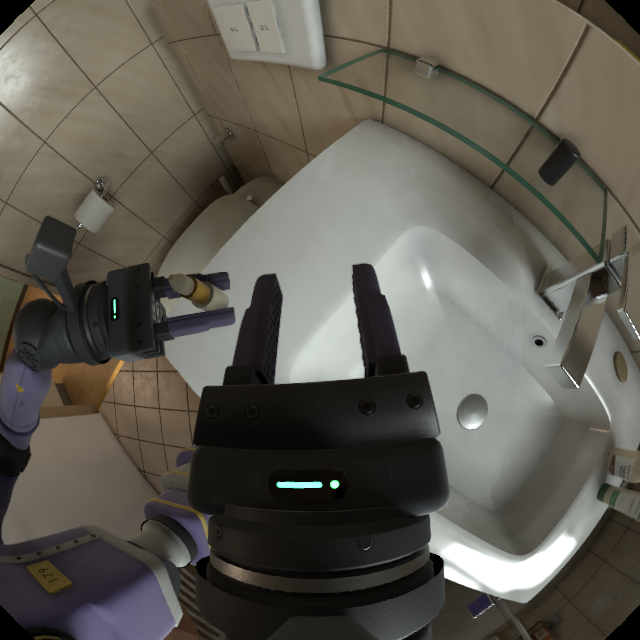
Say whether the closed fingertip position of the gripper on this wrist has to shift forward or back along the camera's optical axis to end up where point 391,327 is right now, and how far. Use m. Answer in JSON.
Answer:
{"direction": "back", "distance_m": 0.036}

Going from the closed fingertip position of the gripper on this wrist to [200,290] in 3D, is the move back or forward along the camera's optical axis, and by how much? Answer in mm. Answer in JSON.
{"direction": "forward", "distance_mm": 34}

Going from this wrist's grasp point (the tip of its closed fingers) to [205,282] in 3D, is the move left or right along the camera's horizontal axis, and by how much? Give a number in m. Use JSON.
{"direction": "left", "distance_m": 0.084}

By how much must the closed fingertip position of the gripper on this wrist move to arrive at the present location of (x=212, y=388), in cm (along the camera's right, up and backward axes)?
(-3.1, -4.1, 5.5)

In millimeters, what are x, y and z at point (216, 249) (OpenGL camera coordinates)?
(-324, 221, -743)

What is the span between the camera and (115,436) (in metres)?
1.114

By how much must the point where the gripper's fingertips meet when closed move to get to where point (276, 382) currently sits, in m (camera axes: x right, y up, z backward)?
(-0.046, -0.089, -0.150)

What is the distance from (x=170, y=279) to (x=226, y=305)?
0.213 feet

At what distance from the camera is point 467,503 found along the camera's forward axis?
28.7cm

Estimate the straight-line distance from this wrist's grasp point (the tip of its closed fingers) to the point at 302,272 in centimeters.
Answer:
17.5

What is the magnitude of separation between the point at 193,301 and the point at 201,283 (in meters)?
0.014

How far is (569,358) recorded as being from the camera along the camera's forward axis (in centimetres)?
15.4

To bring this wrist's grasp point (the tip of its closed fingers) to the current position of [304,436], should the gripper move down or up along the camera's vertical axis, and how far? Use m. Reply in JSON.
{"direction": "down", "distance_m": 0.050}

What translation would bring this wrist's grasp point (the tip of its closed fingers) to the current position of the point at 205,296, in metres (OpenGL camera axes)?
(-0.079, -0.003, -0.042)

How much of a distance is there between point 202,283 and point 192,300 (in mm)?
14

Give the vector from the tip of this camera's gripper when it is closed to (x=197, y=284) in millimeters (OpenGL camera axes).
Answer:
(-80, 4, -30)

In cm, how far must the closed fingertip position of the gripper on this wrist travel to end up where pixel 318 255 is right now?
18.1

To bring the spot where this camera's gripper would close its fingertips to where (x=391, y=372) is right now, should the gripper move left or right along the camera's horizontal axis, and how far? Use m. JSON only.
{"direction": "right", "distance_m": 0.025}

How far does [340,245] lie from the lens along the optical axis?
300 millimetres

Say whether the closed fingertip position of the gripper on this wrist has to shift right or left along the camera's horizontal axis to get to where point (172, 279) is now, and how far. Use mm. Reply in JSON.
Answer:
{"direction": "left", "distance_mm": 88}
